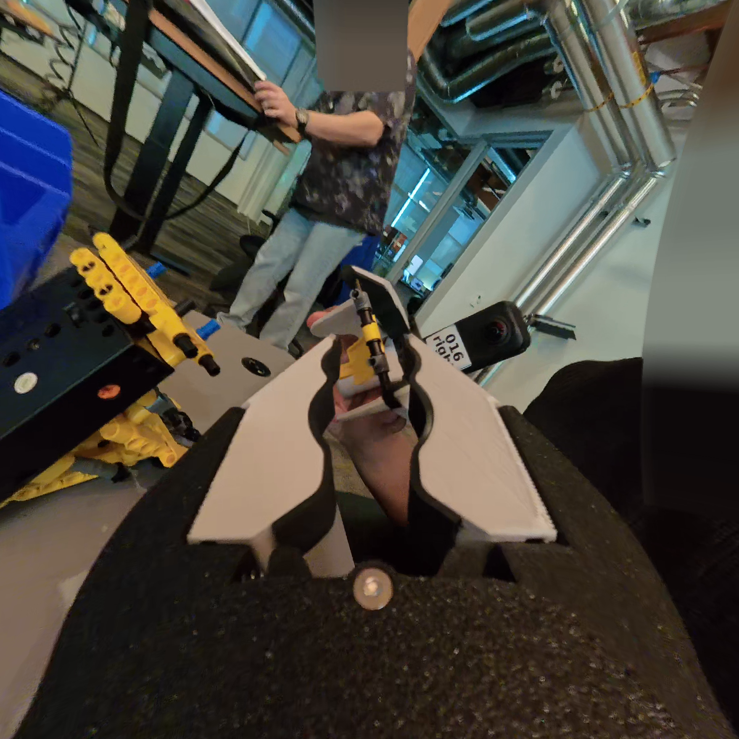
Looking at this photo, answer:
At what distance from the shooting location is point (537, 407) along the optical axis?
0.36m

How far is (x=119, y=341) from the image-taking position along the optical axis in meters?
0.12

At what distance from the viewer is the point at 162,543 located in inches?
2.43

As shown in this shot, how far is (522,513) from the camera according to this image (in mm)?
66

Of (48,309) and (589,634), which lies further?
(48,309)

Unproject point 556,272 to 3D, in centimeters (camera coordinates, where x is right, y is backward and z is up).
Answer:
(155.5, -279.6, 80.5)

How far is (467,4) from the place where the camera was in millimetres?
2167

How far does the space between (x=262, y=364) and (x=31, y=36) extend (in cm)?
475.0

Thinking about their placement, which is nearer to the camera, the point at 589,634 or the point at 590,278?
the point at 589,634

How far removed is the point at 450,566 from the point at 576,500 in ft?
0.10

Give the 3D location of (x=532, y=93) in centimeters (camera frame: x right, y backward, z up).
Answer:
(137.4, -286.0, 232.1)

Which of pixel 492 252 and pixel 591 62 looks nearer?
pixel 591 62

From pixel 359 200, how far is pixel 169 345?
1.63 m

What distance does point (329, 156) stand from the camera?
1.50 m

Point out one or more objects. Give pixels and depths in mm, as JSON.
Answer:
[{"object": "grey table", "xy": [36, 581], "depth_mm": 136}, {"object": "blue bin", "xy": [10, 196], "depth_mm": 304}]

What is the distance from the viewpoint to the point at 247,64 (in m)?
1.12

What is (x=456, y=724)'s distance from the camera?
3.9 centimetres

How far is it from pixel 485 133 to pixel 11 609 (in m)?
4.29
